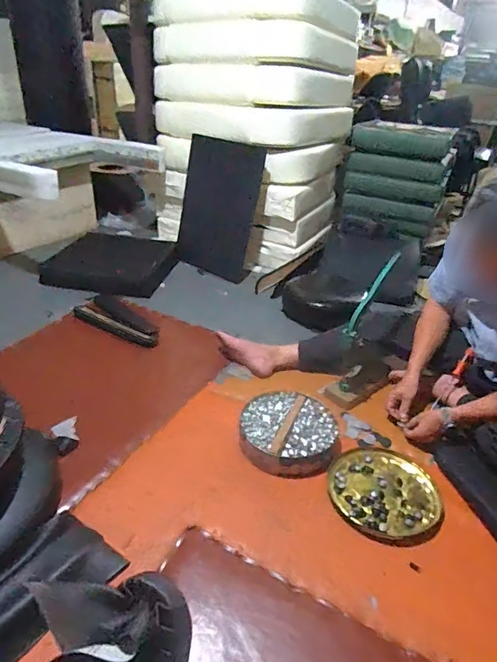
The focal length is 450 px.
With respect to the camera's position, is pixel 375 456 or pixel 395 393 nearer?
pixel 375 456

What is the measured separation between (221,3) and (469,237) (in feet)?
4.798

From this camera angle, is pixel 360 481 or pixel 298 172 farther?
pixel 298 172

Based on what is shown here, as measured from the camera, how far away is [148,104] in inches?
95.20

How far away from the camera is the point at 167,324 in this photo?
1578 millimetres

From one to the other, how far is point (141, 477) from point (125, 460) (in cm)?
9.4

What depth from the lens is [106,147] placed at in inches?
80.97

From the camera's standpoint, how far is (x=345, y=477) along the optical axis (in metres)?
1.097

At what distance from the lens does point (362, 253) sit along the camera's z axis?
2.014 meters

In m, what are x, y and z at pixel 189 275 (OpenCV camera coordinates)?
(-0.251, -0.239, 1.937)

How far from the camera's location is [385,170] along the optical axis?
2.238 m

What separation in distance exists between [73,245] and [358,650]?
1.800m

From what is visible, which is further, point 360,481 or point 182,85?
point 182,85

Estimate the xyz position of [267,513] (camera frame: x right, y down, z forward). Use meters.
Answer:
(0.042, 0.406, 1.008)

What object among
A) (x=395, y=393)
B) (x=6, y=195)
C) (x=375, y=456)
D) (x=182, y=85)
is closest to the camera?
(x=375, y=456)

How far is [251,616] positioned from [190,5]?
2176 mm

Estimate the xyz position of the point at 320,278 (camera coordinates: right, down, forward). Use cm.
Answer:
(32.6, -23.9, 206.9)

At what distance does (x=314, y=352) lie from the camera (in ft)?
4.659

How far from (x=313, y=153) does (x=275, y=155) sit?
8.44 inches

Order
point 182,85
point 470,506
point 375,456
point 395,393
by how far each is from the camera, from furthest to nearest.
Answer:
point 182,85 > point 395,393 > point 375,456 > point 470,506

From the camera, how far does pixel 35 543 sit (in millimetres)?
885

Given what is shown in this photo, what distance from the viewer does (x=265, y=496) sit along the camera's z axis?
1.034m

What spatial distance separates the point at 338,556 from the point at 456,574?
0.763 ft
